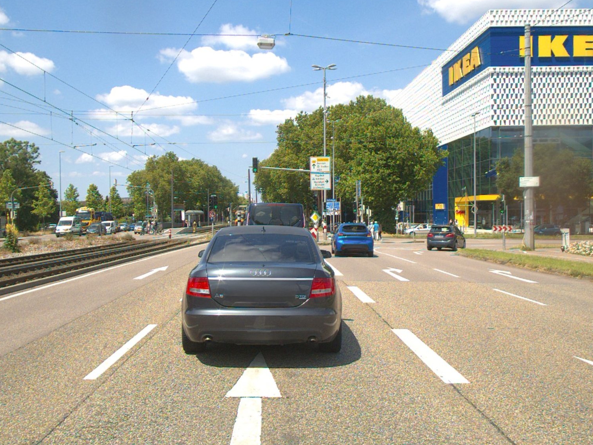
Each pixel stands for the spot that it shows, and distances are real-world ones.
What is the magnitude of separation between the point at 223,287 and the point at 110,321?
151 inches

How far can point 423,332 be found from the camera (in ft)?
29.1

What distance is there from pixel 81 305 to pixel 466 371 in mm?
7398

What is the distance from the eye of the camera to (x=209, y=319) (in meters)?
6.47

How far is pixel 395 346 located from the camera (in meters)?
7.77

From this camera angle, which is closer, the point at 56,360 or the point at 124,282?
the point at 56,360

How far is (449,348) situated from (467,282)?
9047mm

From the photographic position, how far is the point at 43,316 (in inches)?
398

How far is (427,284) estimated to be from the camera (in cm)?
1581

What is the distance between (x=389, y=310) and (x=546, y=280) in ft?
26.9

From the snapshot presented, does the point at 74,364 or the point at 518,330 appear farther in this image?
the point at 518,330

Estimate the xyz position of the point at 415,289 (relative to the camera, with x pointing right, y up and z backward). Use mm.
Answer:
(2700, -1445, -14432)

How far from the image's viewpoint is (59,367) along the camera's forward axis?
21.6 ft

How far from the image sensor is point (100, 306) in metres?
11.2

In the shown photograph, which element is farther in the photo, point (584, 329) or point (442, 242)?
point (442, 242)

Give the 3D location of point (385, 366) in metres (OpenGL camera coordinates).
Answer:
(0.95, -1.48, -6.84)

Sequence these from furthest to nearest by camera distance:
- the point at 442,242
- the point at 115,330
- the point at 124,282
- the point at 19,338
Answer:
the point at 442,242 → the point at 124,282 → the point at 115,330 → the point at 19,338

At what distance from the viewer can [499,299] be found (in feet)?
41.7

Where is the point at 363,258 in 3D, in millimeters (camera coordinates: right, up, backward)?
(2710, -1409, -25744)

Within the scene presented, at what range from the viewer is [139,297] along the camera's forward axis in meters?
12.5

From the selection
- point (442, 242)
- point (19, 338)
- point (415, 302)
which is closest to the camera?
point (19, 338)

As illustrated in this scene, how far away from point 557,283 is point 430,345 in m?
10.2

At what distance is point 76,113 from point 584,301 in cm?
2861
